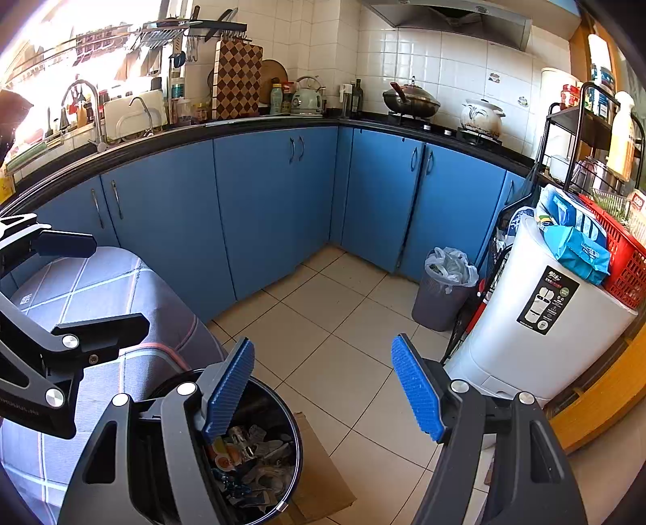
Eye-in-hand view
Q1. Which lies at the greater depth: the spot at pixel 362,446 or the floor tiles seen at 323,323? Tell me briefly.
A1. It would be the floor tiles seen at 323,323.

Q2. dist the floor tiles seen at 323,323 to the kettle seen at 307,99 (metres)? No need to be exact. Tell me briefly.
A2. Just about 1.24 m.

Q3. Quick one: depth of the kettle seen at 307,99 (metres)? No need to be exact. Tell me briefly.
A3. 1.18 m, roughly.

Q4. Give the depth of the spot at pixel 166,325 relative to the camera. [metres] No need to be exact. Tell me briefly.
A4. Roughly 0.27 m from the viewpoint.

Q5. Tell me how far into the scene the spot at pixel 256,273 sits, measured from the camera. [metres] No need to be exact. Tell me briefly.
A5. Around 1.10 m.

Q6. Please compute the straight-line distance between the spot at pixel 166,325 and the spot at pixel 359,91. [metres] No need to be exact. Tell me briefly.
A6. It's about 1.74 m.

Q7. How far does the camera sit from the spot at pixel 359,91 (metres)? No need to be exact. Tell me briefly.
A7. Somewhere near 1.34 m.

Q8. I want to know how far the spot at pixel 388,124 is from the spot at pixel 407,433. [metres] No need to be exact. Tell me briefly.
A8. Roughly 1.28 m.

